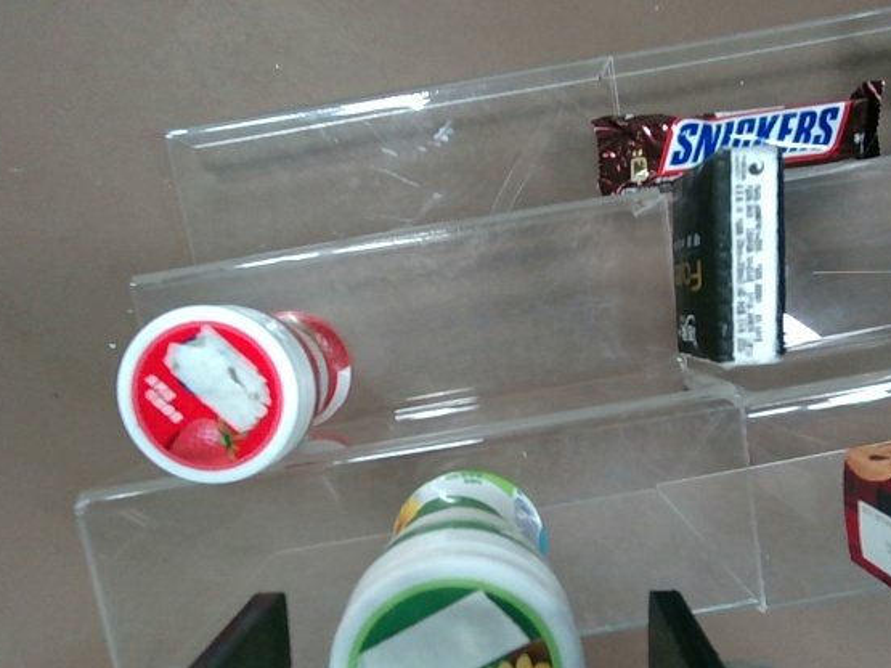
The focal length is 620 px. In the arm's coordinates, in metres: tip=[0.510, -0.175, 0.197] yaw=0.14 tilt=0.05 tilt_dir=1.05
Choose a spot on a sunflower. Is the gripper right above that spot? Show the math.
Sunflower: pixel (458, 663)
Where the gripper would land: (471, 598)
Offset right in the image ≈ -0.002 m
Offset up in the image ≈ -0.003 m
Image right, in the arm's axes = (cos(yaw), sin(yaw)) = (cos(0.14), sin(0.14)) = (0.990, 0.140)
Image up, in the arm's axes = (-sin(yaw), cos(yaw)) = (-0.140, 0.990)
Move = offset right × image right + offset up × image up = -0.002 × (0.990, 0.140) + (-0.003) × (-0.140, 0.990) = (-0.002, -0.003) m
New position = tip + move = (0.510, -0.175) + (-0.002, -0.003) = (0.508, -0.178) m
Distance to move = √((-0.002)² + (-0.003)²) = 0.004 m
Lined up (within 0.02 m)? 0.004 < 0.02, so yes
